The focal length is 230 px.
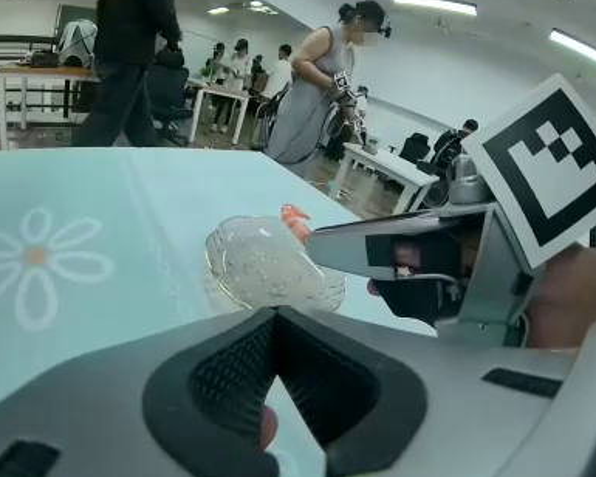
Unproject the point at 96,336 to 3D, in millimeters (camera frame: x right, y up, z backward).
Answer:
(-149, -82, -138)

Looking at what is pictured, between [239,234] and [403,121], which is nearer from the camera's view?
[239,234]

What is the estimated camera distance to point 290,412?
0.16 meters

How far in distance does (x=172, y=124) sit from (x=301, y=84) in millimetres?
2027

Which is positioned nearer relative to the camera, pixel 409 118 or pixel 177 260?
pixel 177 260

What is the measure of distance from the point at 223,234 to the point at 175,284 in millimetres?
78

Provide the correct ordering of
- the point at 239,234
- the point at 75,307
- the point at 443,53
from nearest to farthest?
the point at 75,307 → the point at 239,234 → the point at 443,53

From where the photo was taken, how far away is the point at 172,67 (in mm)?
1891

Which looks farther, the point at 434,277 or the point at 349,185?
the point at 349,185

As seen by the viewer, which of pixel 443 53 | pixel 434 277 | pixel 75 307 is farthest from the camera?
pixel 443 53

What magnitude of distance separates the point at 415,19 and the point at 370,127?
225.7 centimetres

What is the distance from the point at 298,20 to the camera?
2636 mm

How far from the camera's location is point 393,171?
54.43 inches

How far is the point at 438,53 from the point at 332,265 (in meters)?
4.91

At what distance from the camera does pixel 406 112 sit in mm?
3789

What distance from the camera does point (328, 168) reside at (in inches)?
148.68

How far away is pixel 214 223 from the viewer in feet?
1.01

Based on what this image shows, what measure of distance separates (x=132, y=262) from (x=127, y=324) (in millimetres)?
71

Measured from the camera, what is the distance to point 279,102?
1.27m

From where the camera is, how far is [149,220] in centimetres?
25.8

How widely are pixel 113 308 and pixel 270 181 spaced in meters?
0.39

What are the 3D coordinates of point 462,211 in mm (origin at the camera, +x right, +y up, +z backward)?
(80, 11, -103)

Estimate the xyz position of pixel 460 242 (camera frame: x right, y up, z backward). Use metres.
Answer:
(0.083, -0.004, -0.110)
